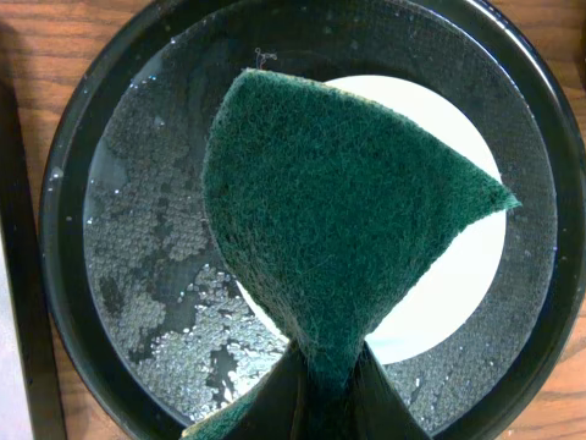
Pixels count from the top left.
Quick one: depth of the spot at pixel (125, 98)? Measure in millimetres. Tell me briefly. 249 millimeters from the camera.
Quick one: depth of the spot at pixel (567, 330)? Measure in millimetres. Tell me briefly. 268 millimeters from the camera.
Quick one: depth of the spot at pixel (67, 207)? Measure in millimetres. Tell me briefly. 243 millimeters from the camera.
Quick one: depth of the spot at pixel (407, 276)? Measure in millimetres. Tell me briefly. 80 millimeters from the camera.
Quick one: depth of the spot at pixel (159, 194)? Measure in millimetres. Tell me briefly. 256 millimeters from the camera.
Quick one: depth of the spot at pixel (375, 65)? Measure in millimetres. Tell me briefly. 263 millimeters from the camera.
